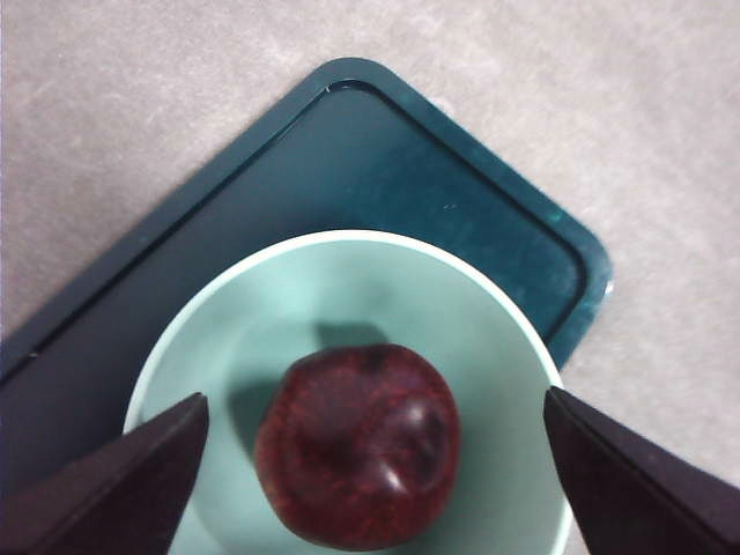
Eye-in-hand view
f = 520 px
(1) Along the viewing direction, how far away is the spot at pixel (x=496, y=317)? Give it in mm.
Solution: 165 mm
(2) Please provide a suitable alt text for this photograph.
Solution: A dark red, plum-like fruit sits in a pale green bowl on a dark teal tray, with two dark gripper fingers at the edges.
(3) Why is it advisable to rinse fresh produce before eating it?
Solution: Rinsing helps to remove dirt, germs and residues from the surface.
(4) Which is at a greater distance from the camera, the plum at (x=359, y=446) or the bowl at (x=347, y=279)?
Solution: the bowl
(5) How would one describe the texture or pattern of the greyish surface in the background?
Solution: Mottled and speckled
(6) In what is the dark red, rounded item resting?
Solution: A pale green bowl
